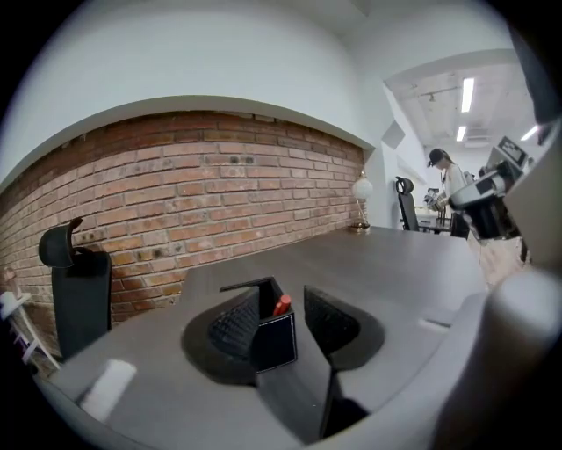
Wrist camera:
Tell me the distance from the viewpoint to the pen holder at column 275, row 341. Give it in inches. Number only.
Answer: 5.1
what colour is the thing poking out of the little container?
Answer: red or orange-red
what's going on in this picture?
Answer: a gripper is over a dark table with a small black container between its fingers, in a room with a brick wall, and someone in a cap stands in the background.
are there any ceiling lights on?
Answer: yes, in the room at the back
